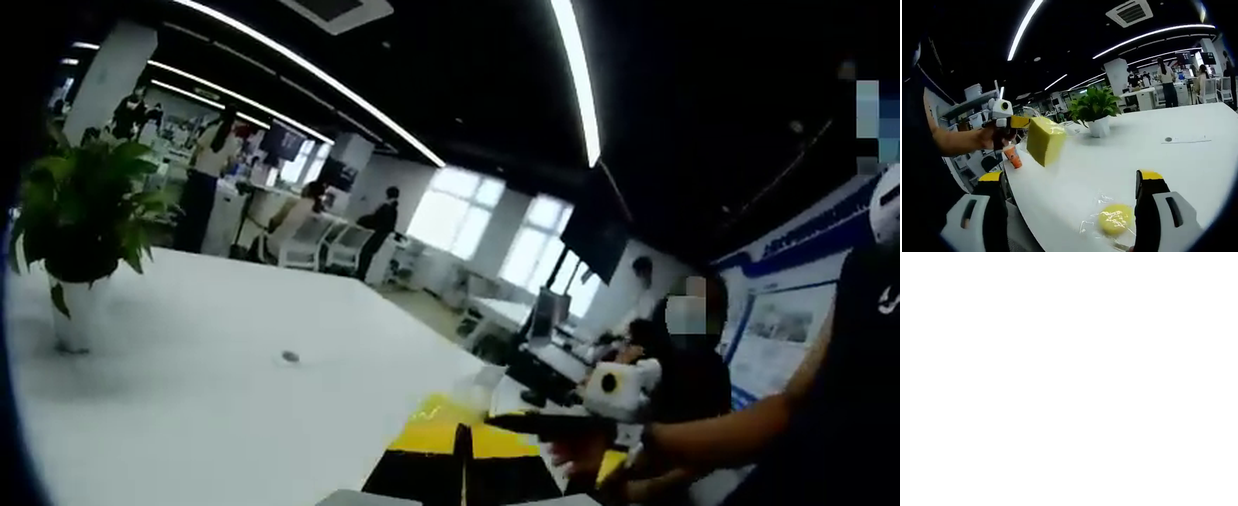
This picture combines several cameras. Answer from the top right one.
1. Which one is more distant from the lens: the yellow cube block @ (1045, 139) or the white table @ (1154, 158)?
white table
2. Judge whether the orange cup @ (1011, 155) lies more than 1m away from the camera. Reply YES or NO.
NO
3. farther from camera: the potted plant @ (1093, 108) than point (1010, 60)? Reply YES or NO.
NO
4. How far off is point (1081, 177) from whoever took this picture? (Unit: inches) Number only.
15.8
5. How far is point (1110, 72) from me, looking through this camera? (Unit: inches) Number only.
187.8
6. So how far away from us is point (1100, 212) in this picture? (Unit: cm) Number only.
21.8
